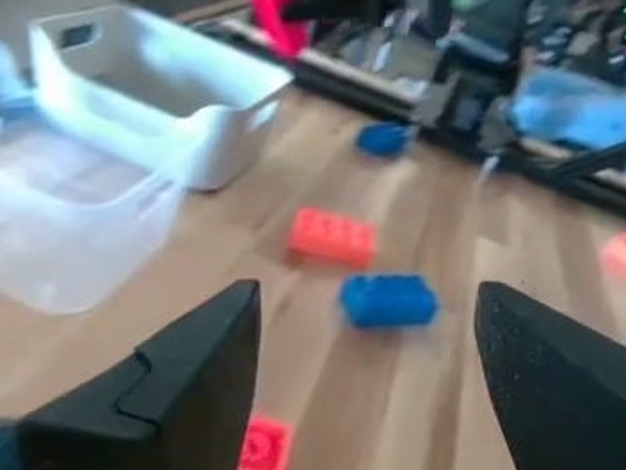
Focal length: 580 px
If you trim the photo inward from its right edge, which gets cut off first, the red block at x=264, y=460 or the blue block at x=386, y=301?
the blue block
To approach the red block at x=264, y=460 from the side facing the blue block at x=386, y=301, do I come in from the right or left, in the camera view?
right
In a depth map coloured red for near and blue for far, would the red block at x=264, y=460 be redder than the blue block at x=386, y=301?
yes
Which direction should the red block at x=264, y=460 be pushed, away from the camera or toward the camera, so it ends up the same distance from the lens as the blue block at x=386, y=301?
away from the camera
